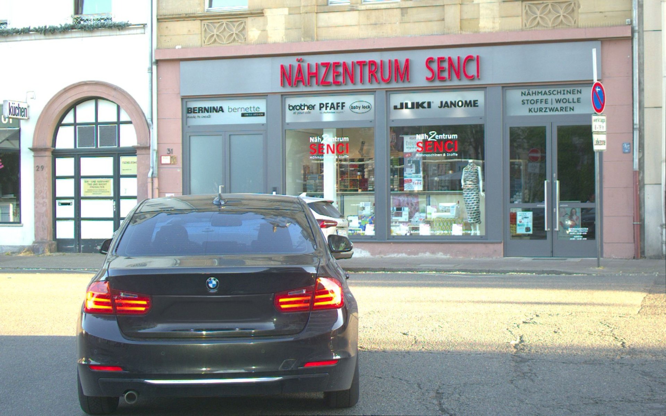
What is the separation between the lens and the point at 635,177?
2363 cm

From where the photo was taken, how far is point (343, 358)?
6801 millimetres

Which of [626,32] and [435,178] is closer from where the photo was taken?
[626,32]

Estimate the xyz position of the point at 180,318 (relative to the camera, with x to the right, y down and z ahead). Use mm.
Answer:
(-851, 646, 6752)

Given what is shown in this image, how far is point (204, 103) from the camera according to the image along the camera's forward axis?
26.8 metres

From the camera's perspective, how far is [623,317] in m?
12.8

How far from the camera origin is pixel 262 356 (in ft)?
22.2

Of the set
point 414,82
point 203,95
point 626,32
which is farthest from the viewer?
point 203,95

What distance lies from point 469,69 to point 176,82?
6.78 meters

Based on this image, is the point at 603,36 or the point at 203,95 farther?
the point at 203,95

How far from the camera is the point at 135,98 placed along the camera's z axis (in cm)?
2728

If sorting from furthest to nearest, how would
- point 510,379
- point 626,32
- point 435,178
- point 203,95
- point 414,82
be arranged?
point 435,178 > point 203,95 > point 414,82 > point 626,32 > point 510,379

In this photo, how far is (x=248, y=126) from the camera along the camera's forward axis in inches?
1041

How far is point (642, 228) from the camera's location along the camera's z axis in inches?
929

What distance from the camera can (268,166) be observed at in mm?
26271

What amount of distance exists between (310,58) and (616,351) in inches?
644

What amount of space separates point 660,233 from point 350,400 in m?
17.6

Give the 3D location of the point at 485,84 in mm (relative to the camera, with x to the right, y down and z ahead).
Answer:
(3191, -2445, 24546)

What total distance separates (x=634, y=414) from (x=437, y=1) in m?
18.2

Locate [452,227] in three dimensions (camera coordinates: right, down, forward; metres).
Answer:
(2.63, 0.51, 25.74)

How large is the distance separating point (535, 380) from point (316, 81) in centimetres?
1733

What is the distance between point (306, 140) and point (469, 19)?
505 cm

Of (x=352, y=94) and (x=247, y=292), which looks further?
(x=352, y=94)
